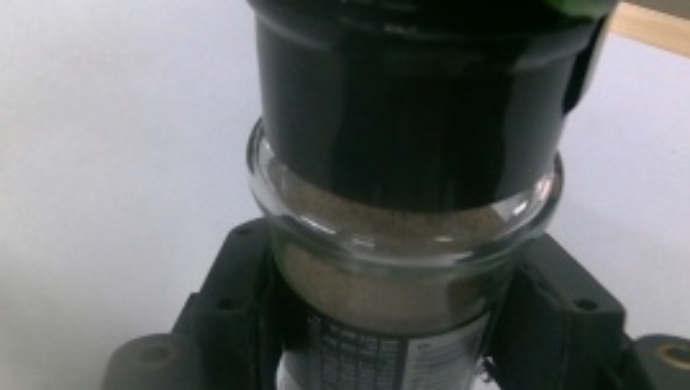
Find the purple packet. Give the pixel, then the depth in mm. I don't see the purple packet anywhere in the frame.
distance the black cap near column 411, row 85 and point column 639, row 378 The 3D distance between the black cap near column 411, row 85 and point column 639, row 378 comes to 45 mm.
